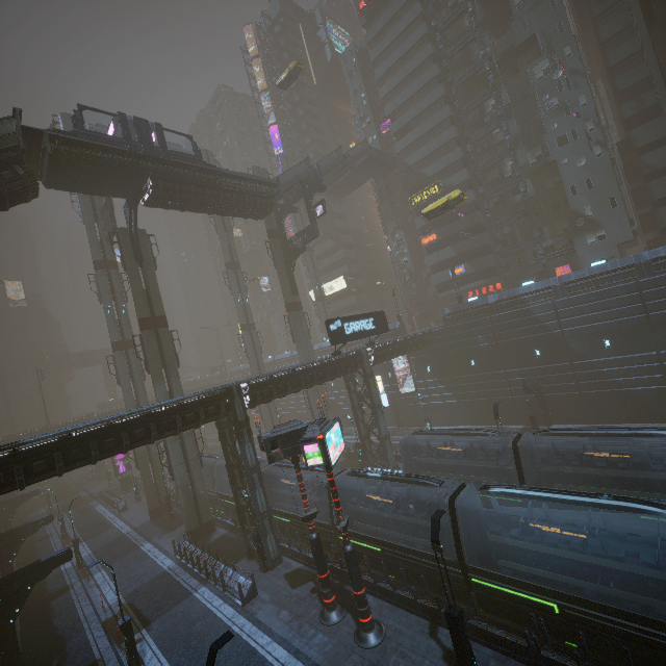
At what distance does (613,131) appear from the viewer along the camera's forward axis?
66.7 metres

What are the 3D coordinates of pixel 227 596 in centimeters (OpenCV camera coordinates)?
(-627, 1567, 1978)

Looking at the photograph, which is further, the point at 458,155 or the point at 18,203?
the point at 458,155

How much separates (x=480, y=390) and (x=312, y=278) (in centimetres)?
3269

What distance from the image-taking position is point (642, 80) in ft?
116

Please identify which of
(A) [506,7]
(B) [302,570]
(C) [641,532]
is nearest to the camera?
(C) [641,532]

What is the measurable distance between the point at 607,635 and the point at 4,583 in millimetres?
28326

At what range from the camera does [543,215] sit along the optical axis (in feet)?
141

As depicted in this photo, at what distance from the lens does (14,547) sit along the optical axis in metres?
26.8

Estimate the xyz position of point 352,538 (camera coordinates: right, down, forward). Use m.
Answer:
(1.13, 12.07, 19.56)

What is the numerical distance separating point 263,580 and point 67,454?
1351 cm

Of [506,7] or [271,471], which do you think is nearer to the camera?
[271,471]

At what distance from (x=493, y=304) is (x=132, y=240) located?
35.3 meters

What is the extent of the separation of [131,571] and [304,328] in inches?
1045

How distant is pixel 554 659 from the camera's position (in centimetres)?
1123

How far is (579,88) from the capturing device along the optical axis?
37625mm

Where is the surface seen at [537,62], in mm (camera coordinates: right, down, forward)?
(24486, -32336, 39875)

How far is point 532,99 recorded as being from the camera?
40844 millimetres

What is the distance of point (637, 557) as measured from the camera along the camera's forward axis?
11586 mm

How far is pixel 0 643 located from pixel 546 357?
4377 centimetres

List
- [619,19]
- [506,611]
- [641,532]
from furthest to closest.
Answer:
[619,19]
[506,611]
[641,532]

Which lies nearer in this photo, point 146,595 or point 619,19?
point 146,595

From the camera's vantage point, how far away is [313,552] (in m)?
16.5
